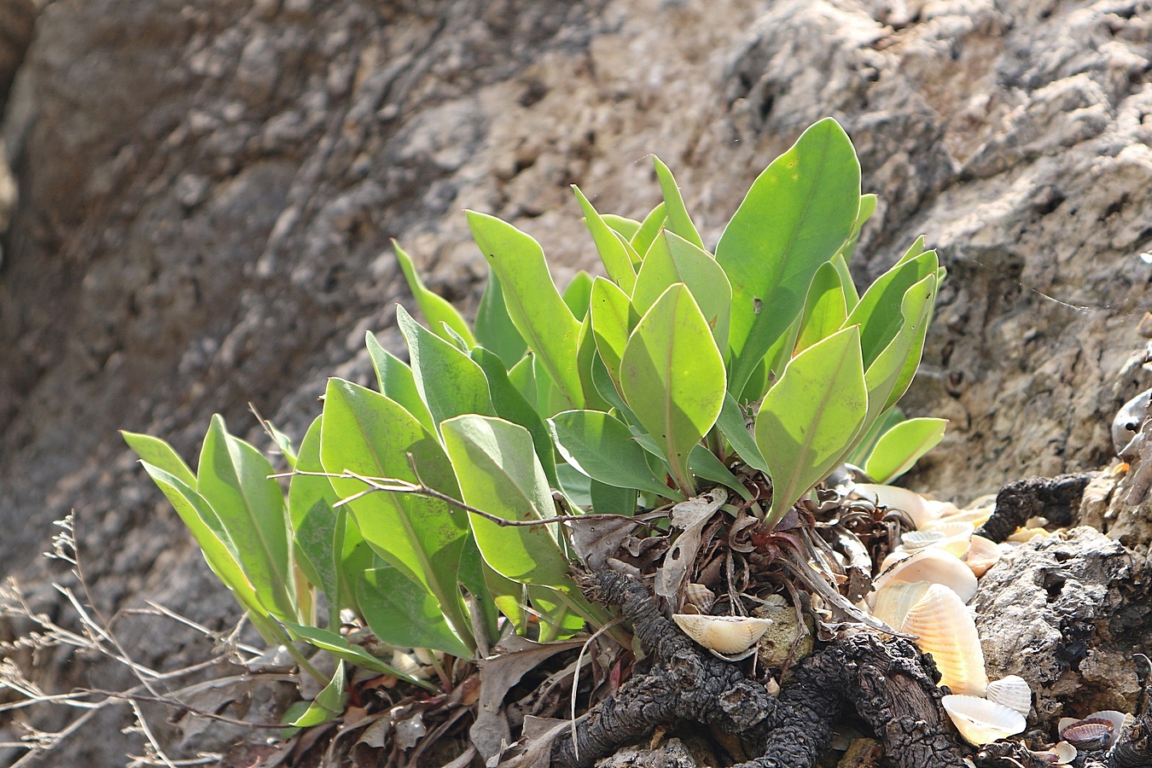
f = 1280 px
Physically, the white clam shell at (950,639) is about 39 millimetres in length.
Side to side, the width of the gray rock at (1067,622) is about 65 millimetres.
As the crow flies, the green plant at (573,418) to the broad green leaf at (786,237) is 109 millimetres.
